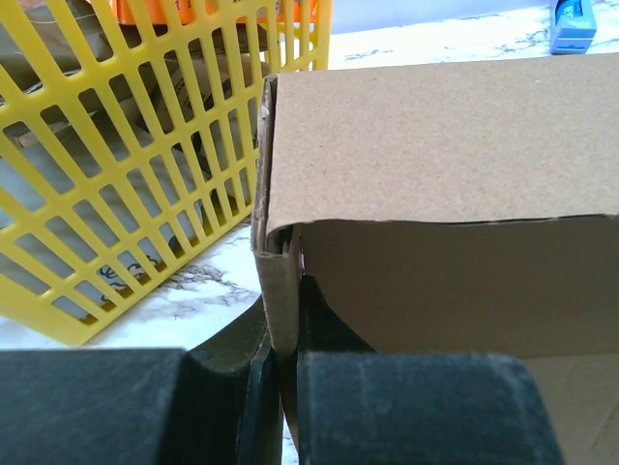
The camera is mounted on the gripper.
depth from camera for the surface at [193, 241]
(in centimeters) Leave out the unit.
28.7
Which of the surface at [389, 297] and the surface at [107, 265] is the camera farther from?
surface at [107, 265]
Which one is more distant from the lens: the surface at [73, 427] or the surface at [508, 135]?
surface at [508, 135]
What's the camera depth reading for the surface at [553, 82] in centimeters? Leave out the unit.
9.2
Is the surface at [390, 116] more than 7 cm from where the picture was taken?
yes
